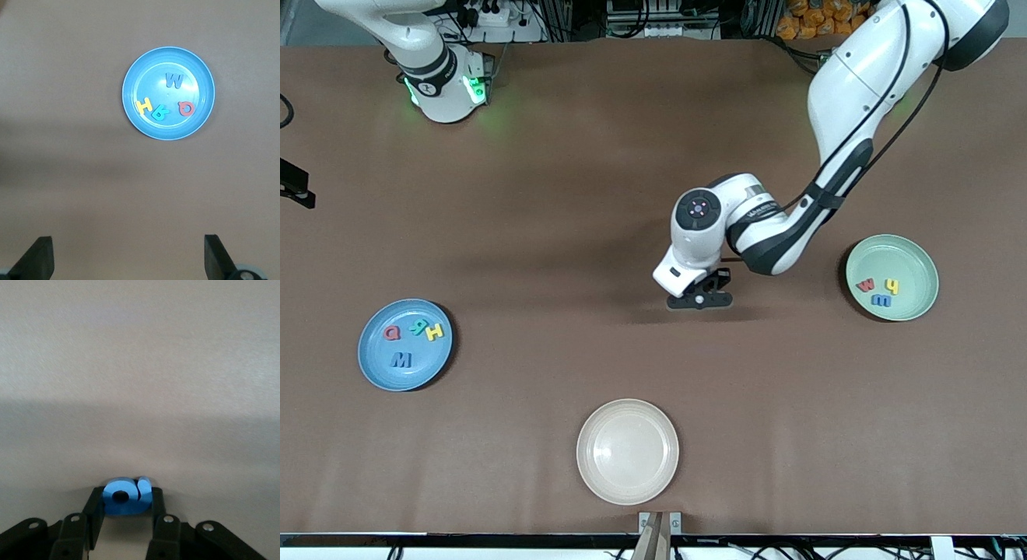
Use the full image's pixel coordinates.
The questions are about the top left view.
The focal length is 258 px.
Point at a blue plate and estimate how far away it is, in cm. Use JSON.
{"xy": [198, 84], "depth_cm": 56.0}
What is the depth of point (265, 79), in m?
0.559
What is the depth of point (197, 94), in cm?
56.4
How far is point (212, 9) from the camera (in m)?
0.538
